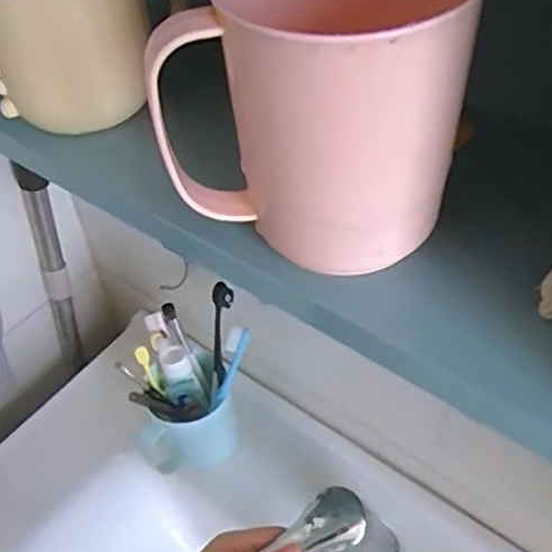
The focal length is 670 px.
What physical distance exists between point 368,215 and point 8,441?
0.567m

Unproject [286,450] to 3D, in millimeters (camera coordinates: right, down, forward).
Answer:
(9, 168, 640)

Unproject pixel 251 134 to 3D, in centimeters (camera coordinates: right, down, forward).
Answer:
(-0.9, -4.9, 23.2)

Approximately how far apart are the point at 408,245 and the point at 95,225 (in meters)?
0.548

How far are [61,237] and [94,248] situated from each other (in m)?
0.073

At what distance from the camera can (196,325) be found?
744 millimetres

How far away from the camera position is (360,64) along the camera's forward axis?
0.593 feet

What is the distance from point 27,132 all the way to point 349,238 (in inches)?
7.24

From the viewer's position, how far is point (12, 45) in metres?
0.290

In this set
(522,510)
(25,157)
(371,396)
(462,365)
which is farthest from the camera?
(371,396)

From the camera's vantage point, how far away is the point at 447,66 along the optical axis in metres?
0.194

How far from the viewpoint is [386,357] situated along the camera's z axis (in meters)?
0.233

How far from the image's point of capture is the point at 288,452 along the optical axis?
0.640 meters

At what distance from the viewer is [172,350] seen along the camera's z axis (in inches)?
23.50

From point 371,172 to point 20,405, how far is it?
63.3 cm

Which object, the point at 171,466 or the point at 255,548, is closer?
the point at 255,548

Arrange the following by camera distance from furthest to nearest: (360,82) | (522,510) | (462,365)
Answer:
(522,510) > (462,365) > (360,82)

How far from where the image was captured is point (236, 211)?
0.251m

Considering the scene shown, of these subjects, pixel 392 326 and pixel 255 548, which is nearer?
pixel 392 326

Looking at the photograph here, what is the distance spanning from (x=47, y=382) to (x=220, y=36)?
2.065ft

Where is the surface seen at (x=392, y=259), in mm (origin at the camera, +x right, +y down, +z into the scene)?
(42, -6, 246)

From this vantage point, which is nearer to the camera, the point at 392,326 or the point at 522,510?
the point at 392,326

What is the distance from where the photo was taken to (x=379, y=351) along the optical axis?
23.3 centimetres
